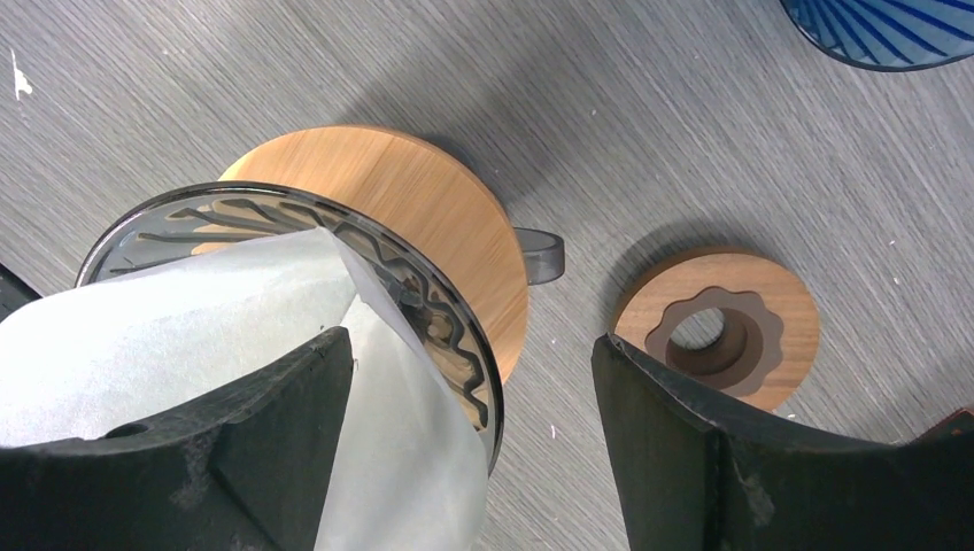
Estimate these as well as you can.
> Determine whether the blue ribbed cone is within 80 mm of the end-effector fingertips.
nope
